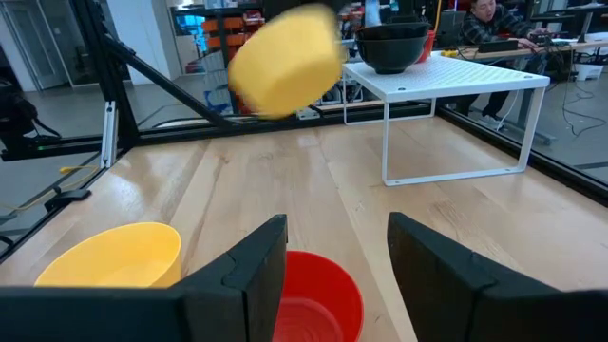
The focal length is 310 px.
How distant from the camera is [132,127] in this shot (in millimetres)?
699

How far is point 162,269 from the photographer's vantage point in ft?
1.062

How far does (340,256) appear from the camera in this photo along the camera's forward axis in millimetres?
330

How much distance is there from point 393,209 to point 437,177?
4.32 inches

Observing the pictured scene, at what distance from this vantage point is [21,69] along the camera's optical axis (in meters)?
4.292

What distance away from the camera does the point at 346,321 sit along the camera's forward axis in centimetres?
24.2

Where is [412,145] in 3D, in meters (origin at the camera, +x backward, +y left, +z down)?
(-0.586, -0.203, -0.053)

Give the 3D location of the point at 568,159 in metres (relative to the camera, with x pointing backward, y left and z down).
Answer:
(-2.246, -1.926, -0.107)

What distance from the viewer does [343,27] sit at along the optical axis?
6.999ft

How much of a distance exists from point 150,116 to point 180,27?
6.248 ft

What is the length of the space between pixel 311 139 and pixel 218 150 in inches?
7.75

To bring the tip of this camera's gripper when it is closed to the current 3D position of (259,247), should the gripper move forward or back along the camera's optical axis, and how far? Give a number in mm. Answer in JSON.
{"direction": "back", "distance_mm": 32}

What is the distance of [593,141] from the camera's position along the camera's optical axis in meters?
2.465

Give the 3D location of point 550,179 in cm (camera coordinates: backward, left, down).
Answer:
(-43.6, -34.8, 0.8)

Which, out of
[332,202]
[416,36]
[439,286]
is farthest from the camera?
[416,36]

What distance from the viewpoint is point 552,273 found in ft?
0.931

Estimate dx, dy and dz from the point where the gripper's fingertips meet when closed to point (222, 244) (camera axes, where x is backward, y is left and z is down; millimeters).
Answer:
(-254, 108, 65)

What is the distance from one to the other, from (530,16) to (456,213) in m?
3.175

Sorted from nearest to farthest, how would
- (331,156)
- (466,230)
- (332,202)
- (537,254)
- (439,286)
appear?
(439,286)
(537,254)
(466,230)
(332,202)
(331,156)

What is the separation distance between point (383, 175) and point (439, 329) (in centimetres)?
39.6

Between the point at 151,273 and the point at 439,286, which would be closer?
the point at 439,286

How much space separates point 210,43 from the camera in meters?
2.560

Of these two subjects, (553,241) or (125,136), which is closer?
(553,241)

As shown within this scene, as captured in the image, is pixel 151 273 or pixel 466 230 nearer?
pixel 151 273

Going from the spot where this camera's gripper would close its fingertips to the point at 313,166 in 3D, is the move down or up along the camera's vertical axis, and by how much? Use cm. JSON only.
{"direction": "up", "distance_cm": 3.0}

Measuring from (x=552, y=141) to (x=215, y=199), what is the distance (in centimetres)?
300.3

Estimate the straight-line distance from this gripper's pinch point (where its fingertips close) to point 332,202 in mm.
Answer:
319
